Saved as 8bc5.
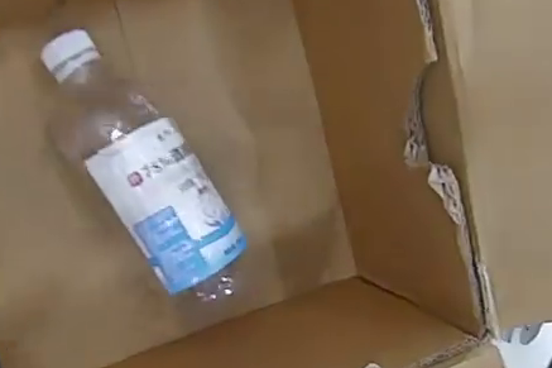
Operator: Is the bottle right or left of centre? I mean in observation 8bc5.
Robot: left
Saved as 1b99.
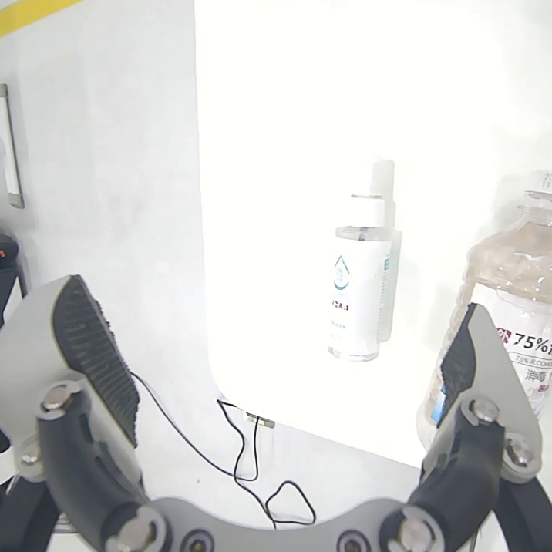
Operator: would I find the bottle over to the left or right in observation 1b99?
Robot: right
